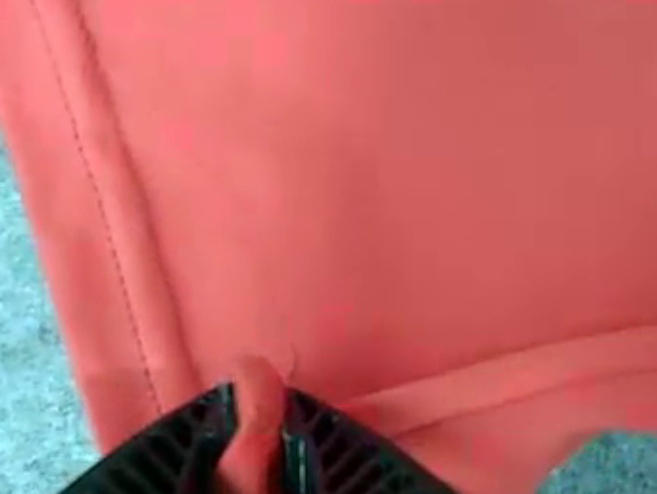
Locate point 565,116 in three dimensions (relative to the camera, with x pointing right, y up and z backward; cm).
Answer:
(4.3, 2.4, -16.2)

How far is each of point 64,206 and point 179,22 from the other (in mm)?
42

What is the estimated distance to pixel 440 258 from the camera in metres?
0.17

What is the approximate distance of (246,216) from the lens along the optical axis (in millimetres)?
168

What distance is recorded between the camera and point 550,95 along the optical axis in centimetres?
16.1

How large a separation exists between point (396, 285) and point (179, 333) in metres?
0.04

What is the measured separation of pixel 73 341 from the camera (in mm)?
176

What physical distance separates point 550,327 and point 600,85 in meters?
0.05

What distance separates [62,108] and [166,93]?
0.02m

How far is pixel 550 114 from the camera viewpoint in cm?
16.2

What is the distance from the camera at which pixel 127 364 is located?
175 millimetres

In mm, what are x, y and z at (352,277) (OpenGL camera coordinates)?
(5, -6, -170)

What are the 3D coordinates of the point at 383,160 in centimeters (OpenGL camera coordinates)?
(1.0, 1.6, -16.5)

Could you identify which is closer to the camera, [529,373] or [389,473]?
[389,473]

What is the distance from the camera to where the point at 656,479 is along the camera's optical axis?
19.1cm

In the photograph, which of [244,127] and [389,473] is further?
[244,127]

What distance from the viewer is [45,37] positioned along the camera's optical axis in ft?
0.53

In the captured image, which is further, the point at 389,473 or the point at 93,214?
the point at 93,214

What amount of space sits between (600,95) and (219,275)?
79 millimetres

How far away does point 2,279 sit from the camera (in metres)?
0.18
